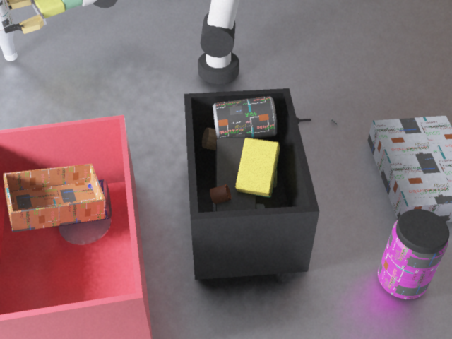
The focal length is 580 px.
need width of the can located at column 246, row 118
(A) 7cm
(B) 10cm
A
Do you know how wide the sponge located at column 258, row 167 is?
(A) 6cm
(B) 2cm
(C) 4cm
A
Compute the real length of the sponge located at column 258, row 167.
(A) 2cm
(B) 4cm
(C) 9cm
C
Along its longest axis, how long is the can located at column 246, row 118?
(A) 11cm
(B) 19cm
A
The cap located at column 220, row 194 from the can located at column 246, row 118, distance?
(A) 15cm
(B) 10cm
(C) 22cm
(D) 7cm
A
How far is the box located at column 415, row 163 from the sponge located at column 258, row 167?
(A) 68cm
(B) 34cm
B
